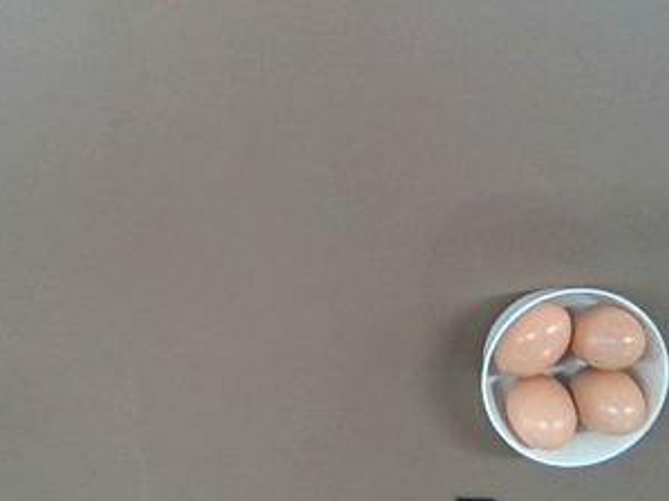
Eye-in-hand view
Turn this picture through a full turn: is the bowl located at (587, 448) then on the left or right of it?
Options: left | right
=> right
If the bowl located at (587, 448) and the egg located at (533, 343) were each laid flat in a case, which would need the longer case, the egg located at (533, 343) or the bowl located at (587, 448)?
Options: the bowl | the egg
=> the bowl
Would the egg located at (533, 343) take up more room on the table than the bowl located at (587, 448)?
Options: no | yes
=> no
